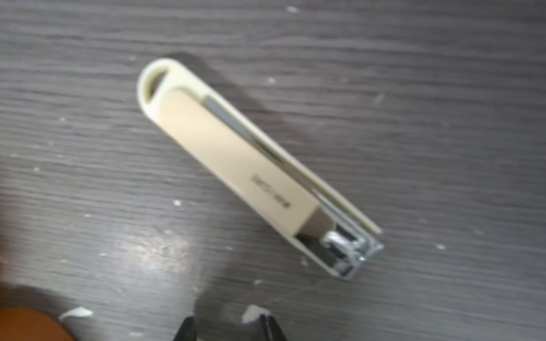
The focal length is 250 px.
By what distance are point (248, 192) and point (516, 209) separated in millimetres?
85

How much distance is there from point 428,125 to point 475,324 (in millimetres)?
68

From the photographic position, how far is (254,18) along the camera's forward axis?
7.8 centimetres

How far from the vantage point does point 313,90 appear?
8.1cm

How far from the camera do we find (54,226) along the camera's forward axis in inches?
3.32

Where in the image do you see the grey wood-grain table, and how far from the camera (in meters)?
(427,78), 0.083 meters

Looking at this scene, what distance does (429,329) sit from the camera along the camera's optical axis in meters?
0.095

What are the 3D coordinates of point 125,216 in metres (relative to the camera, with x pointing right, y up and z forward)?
(-0.055, -0.016, 0.085)

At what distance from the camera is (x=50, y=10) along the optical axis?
0.242ft

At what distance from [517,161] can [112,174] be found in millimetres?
131

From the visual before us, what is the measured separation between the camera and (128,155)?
82 millimetres

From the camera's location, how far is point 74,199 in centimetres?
8.3

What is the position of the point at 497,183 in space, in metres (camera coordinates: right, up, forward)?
(0.068, -0.004, 0.088)

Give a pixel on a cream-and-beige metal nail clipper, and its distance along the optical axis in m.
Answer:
[256, 170], 0.073 m

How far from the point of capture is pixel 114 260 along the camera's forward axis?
8.8cm

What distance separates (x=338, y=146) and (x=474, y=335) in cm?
8.0
